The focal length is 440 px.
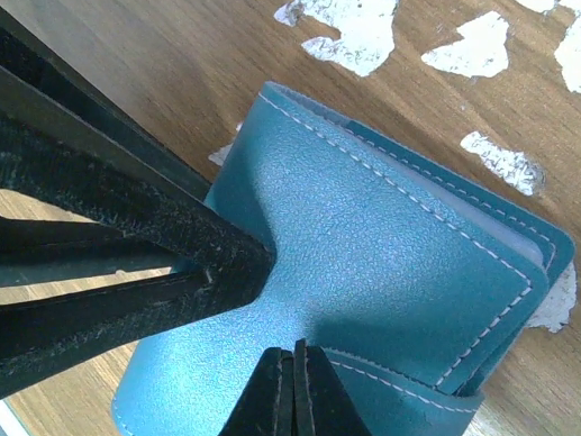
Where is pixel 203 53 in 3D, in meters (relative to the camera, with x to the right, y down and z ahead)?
(-0.024, -0.047, 0.124)

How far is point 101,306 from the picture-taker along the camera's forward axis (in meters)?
0.088

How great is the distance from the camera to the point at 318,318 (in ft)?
0.326

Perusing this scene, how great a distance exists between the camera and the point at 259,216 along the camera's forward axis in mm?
102

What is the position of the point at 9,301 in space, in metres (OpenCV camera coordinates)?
(-0.109, 0.033, 0.170)

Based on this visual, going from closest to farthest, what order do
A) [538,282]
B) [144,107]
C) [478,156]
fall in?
[538,282]
[478,156]
[144,107]

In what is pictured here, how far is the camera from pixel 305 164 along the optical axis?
0.096 meters

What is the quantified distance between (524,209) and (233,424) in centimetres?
7.3

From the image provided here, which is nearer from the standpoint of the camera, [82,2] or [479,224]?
[479,224]

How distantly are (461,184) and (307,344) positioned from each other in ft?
0.165

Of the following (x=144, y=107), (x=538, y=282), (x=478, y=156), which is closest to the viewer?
(x=538, y=282)

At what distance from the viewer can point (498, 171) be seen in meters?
0.100

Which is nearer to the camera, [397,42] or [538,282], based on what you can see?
[538,282]

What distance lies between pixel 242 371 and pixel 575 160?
0.090 m

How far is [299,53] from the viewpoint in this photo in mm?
114

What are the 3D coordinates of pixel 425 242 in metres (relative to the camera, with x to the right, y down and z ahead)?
(0.027, 0.005, 0.088)

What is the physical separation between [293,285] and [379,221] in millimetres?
25

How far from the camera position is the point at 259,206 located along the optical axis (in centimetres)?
10.2

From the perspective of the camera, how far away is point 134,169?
7.3cm

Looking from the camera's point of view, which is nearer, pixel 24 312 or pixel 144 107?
pixel 24 312

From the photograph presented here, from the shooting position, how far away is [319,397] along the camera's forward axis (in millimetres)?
70

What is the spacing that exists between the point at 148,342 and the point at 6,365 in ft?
0.147

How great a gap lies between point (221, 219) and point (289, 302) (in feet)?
0.084
